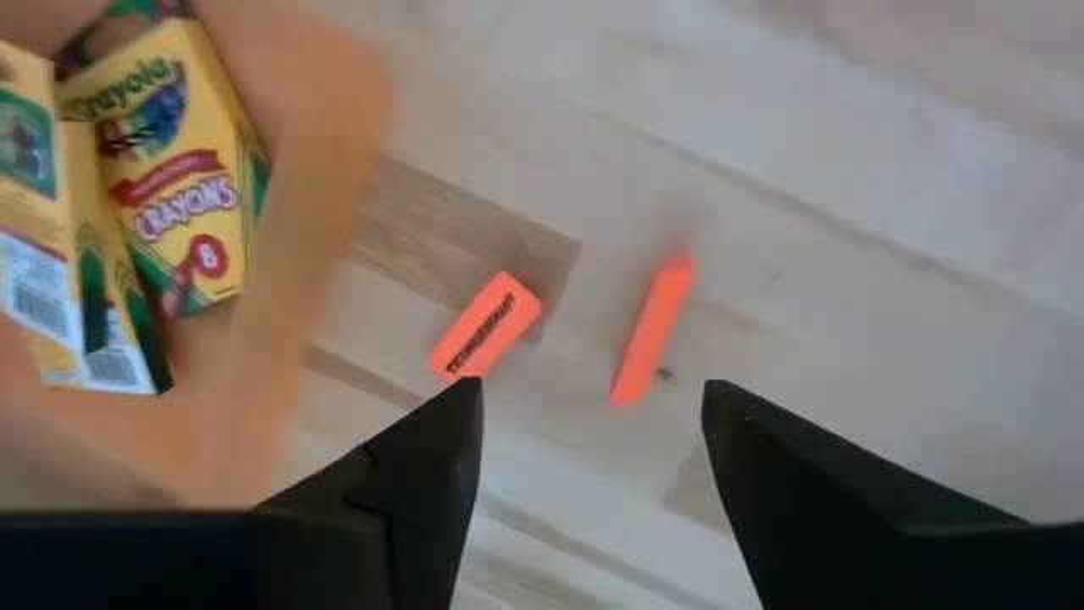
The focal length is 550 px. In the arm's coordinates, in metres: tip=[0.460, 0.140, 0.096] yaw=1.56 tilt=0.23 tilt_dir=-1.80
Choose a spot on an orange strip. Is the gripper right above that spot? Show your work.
Orange strip: pixel (671, 285)
Spot straight below the gripper: (632, 275)
Error right in the picture ≈ 0.015 m
Error up in the picture ≈ -0.001 m
Picture right, in the arm's axes = (cos(yaw), sin(yaw)) = (cos(1.56), sin(1.56)) = (0.011, 1.000)
Picture up, in the arm's axes = (-sin(yaw), cos(yaw)) = (-1.000, 0.011)
Move = error right × picture right + error up × picture up = 0.015 × (0.011, 1.000) + (-0.001) × (-1.000, 0.011) = (0.001, 0.015) m
New position = tip + move = (0.460, 0.140) + (0.001, 0.015) = (0.461, 0.155) m
Distance to move = √(0.001² + 0.015²) = 0.015 m
Lined up (within 0.02 m)? 0.015 < 0.02, so yes
